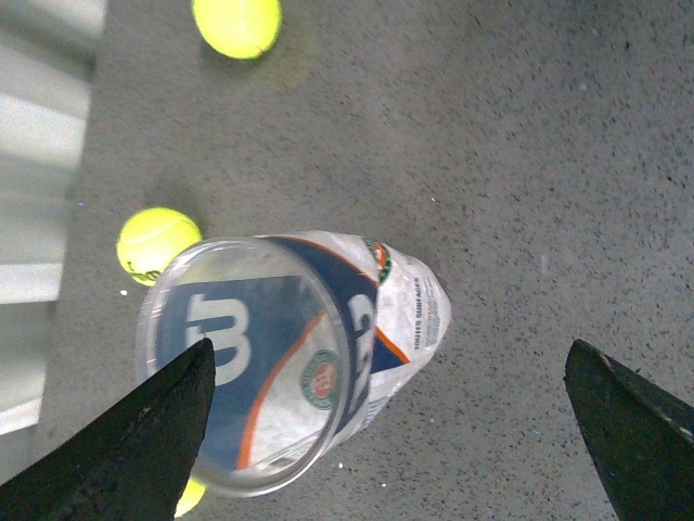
Measured from the camera, pixel (151, 416) is 74 millimeters away.
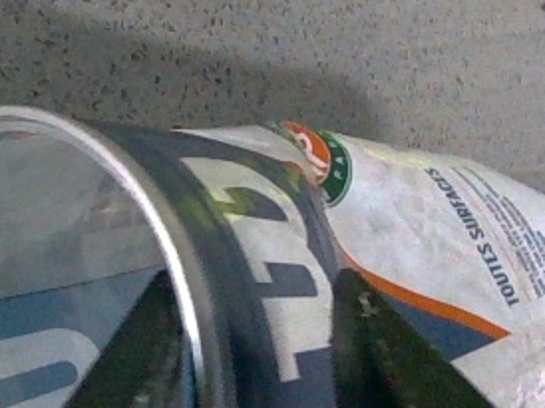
Measured from the camera, pixel (30, 315) is 135 millimeters away.
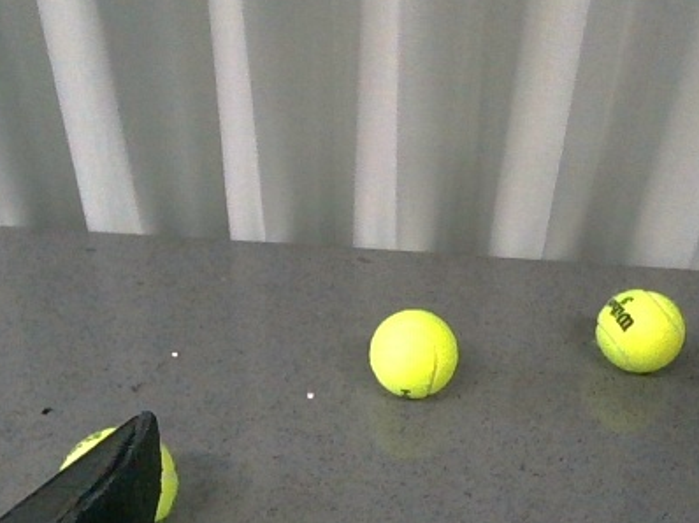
Measured from the camera, pixel (209, 39) is 678 millimeters away.
